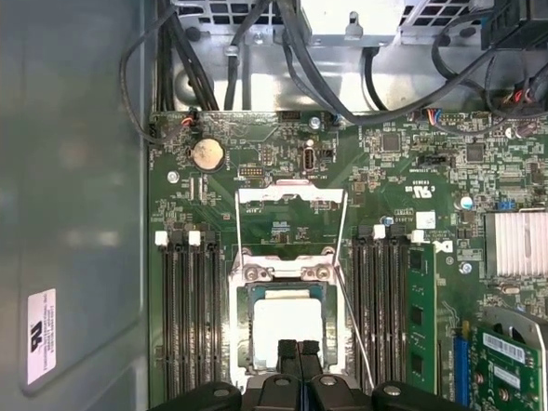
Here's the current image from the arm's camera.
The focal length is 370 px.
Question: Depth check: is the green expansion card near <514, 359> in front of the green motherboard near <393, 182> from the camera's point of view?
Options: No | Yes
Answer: Yes

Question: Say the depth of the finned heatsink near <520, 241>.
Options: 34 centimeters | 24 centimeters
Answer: 24 centimeters

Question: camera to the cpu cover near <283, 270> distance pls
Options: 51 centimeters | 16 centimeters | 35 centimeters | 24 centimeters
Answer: 24 centimeters

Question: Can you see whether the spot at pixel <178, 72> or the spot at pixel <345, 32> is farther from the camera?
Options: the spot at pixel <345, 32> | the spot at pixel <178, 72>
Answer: the spot at pixel <178, 72>

